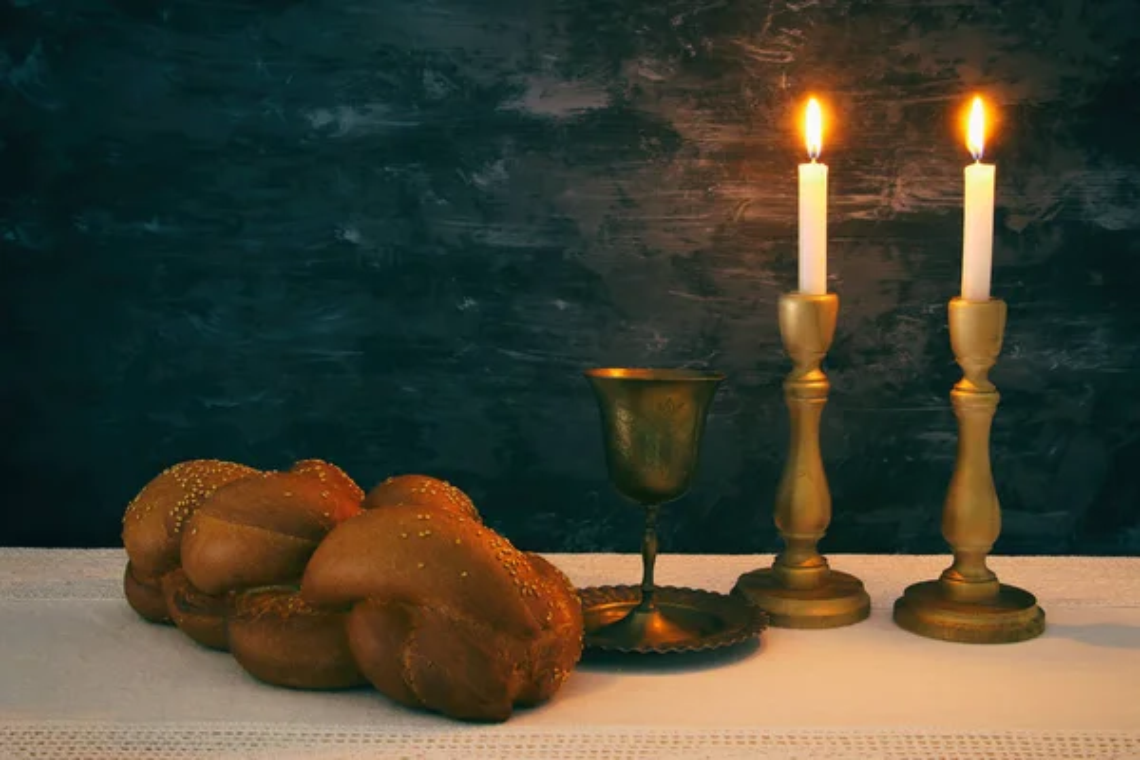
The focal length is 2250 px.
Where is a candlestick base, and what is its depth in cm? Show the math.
Pixel: (969, 614)
Endpoints: (895, 610), (1044, 620)
Size in pixels = sqrt((1044 - 895)^2 + (620 - 610)^2) = 149 px
Real size: about 9.6 cm
Distance from the camera = focal length * real size / size in pixels = 2250 * 9.6 / 149 = 145.0 cm
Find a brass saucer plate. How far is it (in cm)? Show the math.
Pixel: (677, 607)
Endpoints: (582, 612), (766, 622)
Size in pixels = sqrt((766 - 582)^2 + (622 - 612)^2) = 184 px
Real size: about 12.0 cm
Distance from the camera = focal length * real size / size in pixels = 2250 * 12.0 / 184 = 146.7 cm
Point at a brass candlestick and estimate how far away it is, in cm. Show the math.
Pixel: (971, 508)
Endpoints: (968, 641), (975, 303)
Size in pixels = sqrt((975 - 968)^2 + (641 - 303)^2) = 338 px
Real size: about 22.2 cm
Distance from the camera = focal length * real size / size in pixels = 2250 * 22.2 / 338 = 147.8 cm
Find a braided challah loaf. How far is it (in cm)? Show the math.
Pixel: (352, 586)
Endpoints: (128, 525), (580, 646)
Size in pixels = sqrt((580 - 128)^2 + (646 - 525)^2) = 468 px
Real size: about 27.4 cm
Distance from the camera = focal length * real size / size in pixels = 2250 * 27.4 / 468 = 131.7 cm
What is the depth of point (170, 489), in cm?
147.3
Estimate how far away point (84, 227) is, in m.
1.79
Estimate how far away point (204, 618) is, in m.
1.39
